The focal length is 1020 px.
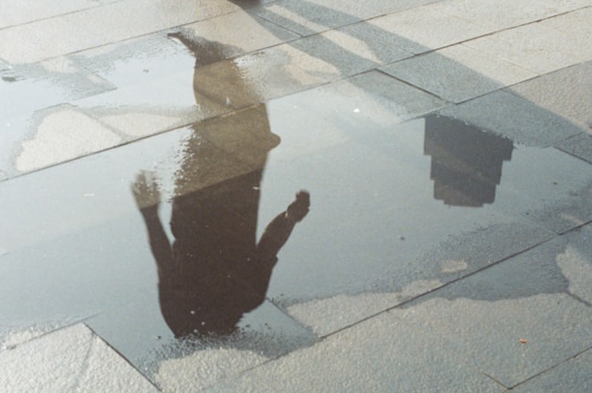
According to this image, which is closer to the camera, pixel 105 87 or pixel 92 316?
pixel 92 316

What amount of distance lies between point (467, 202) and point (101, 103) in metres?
1.89

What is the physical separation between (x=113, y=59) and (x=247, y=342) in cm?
261

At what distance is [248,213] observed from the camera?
13.1ft

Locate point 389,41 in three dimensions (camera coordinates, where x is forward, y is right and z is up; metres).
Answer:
(5.67, 0.52, 0.86)

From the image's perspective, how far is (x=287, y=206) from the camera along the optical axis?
4.05 meters

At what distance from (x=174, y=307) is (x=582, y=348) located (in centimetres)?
133

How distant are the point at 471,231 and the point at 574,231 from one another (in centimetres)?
39

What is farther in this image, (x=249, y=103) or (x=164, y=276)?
(x=249, y=103)

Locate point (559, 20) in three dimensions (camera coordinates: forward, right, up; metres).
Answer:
(6.00, 1.53, 1.02)

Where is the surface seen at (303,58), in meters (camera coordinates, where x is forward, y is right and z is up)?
(5.44, 0.04, 0.74)

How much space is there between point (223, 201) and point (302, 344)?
3.16 feet

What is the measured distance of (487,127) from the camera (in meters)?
4.70

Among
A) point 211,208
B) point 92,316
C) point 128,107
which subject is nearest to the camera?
point 92,316

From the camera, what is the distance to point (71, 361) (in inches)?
125

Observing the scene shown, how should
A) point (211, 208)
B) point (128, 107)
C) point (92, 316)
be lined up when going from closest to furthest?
point (92, 316), point (211, 208), point (128, 107)

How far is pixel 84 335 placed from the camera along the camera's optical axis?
328 centimetres

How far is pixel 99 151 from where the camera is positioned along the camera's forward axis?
448 cm

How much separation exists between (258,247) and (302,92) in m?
1.49

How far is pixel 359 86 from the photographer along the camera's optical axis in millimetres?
5126

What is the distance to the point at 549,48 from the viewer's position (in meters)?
5.59

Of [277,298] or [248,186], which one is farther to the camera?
[248,186]

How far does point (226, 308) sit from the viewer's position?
11.2ft
